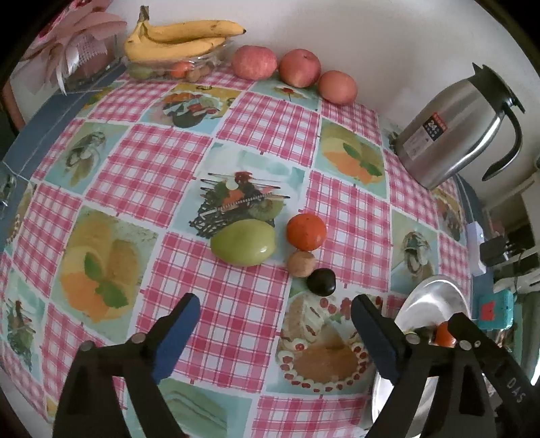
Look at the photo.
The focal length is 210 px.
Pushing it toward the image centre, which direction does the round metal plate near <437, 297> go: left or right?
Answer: left
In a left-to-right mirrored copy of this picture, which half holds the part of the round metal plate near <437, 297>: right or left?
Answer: left
